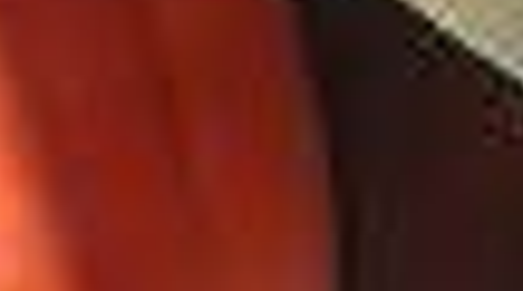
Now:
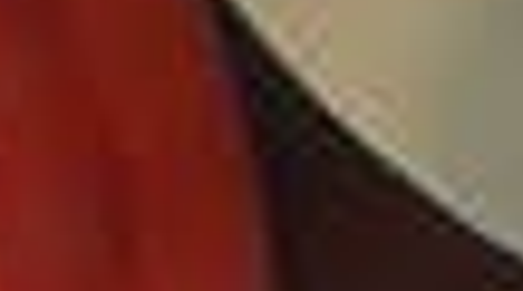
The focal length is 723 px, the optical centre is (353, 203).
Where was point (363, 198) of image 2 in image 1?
[415, 91]
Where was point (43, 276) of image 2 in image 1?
[95, 168]
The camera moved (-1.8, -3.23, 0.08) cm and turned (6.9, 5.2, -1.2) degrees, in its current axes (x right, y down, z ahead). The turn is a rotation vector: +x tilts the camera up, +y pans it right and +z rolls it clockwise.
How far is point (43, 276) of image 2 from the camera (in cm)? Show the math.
In image 1: (95, 168)
Lens distortion: too large to triangulate
Depth by eye ≈ 70.9 cm
